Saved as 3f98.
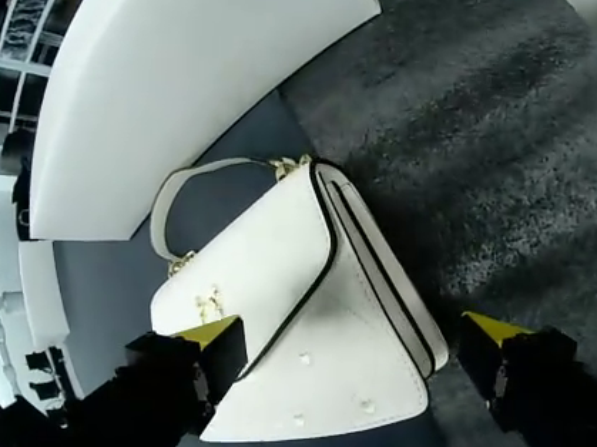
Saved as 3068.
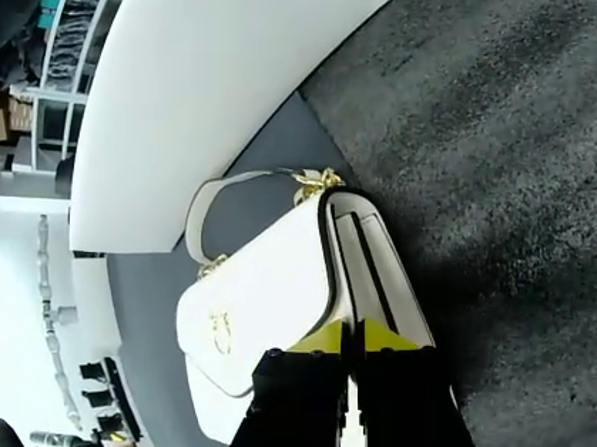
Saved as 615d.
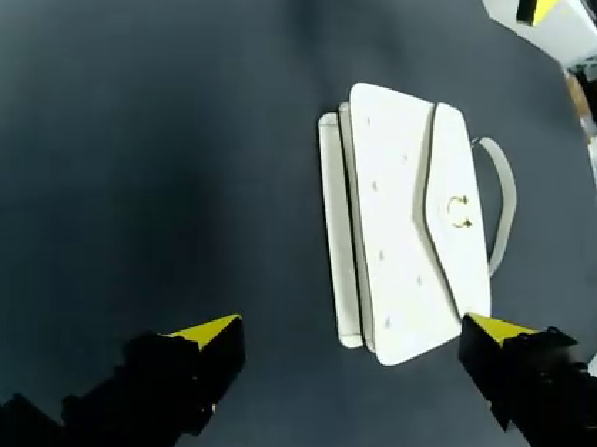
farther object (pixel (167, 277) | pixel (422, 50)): pixel (422, 50)
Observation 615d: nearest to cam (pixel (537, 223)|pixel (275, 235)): pixel (275, 235)
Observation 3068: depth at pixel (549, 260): 97mm
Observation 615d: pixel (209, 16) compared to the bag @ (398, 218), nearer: the bag @ (398, 218)
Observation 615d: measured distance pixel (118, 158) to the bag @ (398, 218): 213mm
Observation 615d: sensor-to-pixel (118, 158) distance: 200mm
